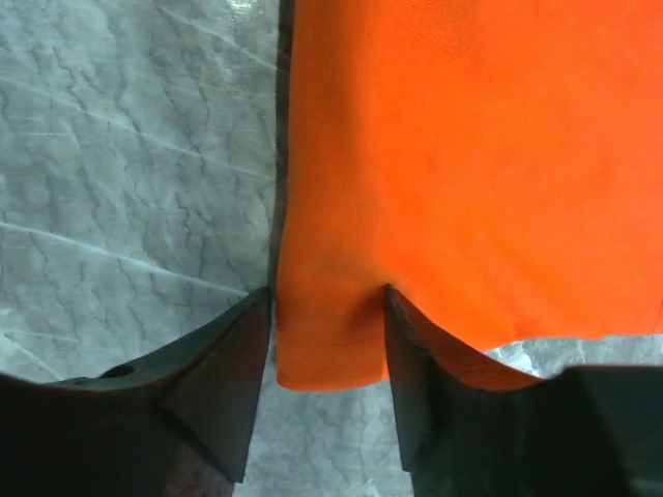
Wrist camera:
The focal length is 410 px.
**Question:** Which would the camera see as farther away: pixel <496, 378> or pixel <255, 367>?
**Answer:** Pixel <255, 367>

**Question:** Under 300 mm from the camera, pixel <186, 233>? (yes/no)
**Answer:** Yes

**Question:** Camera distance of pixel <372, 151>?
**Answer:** 133 mm

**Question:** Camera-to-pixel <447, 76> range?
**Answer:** 131 mm

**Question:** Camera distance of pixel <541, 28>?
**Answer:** 134 mm

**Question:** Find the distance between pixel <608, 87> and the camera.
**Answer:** 150 mm

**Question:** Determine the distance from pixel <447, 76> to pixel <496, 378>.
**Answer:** 100 mm

